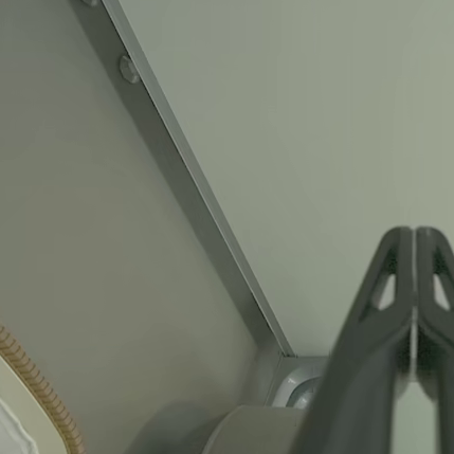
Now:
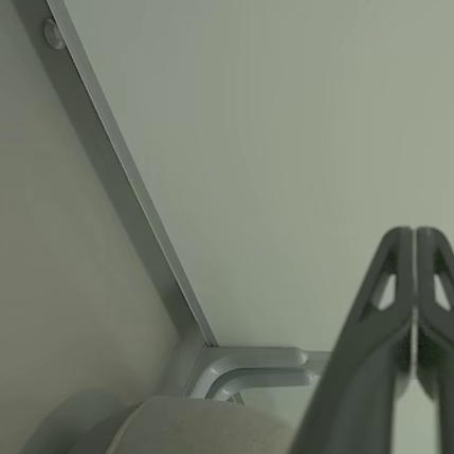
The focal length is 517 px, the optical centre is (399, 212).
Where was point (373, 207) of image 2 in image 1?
[437, 212]
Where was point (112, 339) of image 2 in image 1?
[196, 352]
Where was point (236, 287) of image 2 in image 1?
[308, 297]
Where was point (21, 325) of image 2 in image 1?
[115, 342]
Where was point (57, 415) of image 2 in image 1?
[151, 426]
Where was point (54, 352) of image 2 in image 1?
[145, 367]
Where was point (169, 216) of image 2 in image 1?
[242, 232]
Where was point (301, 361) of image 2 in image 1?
hidden
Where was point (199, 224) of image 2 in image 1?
[270, 239]
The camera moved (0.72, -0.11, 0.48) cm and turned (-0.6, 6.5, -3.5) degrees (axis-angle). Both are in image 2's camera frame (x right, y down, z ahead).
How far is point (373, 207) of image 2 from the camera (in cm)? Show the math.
In image 1: (437, 212)
Lens distortion: small
Corrected for the turn = (437, 212) rotated by (0.6, -6.5, 3.5) degrees = (378, 207)
Disparity in x = 378 - 373 = 5 px, too small to triangulate
Depth ≈ 69.4 cm
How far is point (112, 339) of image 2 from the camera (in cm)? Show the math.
In image 1: (196, 352)
Lens distortion: small
Corrected for the turn = (196, 352) rotated by (0.6, -6.5, 3.5) degrees = (117, 339)
Disparity in x = 117 - 112 = 5 px, too small to triangulate
Depth ≈ 75.5 cm
